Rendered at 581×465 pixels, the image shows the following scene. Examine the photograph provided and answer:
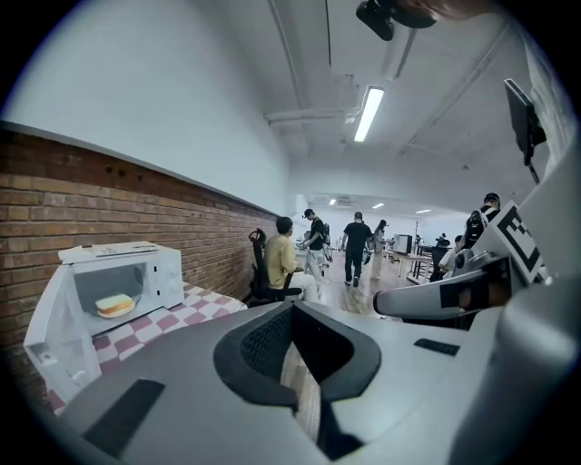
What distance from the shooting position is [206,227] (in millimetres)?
1107

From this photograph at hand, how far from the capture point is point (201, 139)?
758mm

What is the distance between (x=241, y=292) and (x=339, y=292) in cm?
178.7

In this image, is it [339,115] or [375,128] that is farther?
[375,128]

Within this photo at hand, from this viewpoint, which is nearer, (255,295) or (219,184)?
(219,184)

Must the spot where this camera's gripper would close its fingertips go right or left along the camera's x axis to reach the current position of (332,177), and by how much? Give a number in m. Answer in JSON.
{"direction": "right", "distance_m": 0.951}

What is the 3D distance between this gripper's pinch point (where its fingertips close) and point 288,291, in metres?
1.370

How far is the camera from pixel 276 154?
7.424 feet

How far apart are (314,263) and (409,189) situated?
288.3cm

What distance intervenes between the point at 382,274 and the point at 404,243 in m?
1.271

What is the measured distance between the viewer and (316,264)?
264.4 centimetres

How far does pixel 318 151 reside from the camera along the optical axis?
3.045 metres

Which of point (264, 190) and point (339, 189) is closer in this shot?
point (264, 190)

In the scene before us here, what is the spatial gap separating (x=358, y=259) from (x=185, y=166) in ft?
10.699

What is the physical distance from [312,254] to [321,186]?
1603 mm

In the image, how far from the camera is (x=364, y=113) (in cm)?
141.1

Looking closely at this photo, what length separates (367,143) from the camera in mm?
2551

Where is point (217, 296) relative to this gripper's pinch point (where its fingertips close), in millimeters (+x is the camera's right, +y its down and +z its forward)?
(-394, 274, 520)

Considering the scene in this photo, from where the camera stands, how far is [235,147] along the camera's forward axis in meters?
1.165

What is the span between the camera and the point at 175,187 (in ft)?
2.494

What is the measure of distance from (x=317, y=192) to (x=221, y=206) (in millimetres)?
2349

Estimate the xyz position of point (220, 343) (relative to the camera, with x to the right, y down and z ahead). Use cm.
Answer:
(-3.4, 5.3, 5.1)

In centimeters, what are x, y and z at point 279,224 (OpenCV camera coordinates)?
(-14.0, -10.1, 152.9)

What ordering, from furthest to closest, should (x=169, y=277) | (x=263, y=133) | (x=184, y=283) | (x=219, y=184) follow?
(x=263, y=133) → (x=219, y=184) → (x=184, y=283) → (x=169, y=277)

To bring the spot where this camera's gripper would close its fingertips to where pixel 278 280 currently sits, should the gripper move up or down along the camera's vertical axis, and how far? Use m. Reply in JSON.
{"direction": "down", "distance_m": 0.419}

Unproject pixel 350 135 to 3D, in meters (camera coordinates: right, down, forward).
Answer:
(1.137, -1.887, 2.195)

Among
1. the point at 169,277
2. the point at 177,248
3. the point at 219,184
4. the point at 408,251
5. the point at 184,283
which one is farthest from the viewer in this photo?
the point at 408,251
